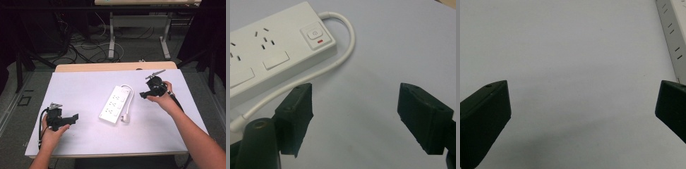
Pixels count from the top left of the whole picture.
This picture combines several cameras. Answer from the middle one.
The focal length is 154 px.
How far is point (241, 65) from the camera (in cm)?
18.1
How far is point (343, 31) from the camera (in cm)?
23.3
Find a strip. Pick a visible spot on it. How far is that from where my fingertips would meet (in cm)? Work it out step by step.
Where the fingertips would meet: at (353, 93), depth ≈ 11.2 cm
Strip: at (252, 66), depth ≈ 18.1 cm
Ahead = object depth - fingertip depth = 18.1 - 11.2 = 6.9 cm
Right of the fingertips ≈ -11.4 cm
Down from the fingertips ≈ -2.8 cm
Straight-line distance = √(ahead² + right² + down²) = √(6.9² + (-11.4)² + (-2.8)²) = 13.6 cm
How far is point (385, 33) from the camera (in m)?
0.23
